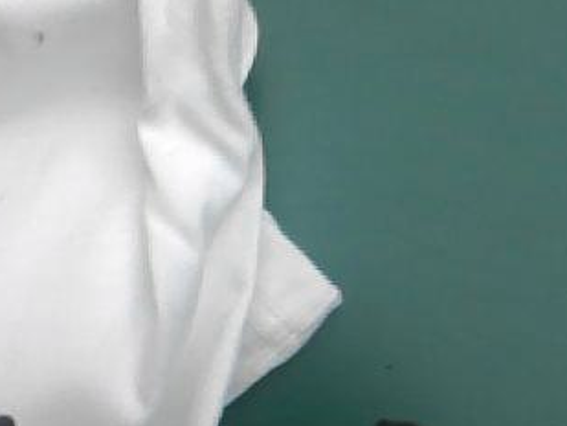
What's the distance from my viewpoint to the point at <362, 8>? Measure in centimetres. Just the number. 25.8
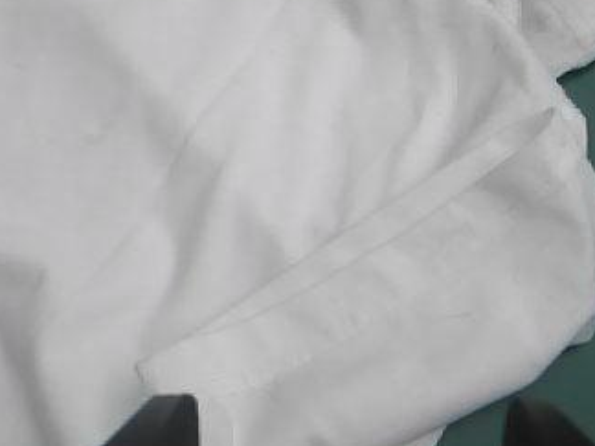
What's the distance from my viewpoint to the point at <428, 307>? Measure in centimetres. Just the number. 32.1
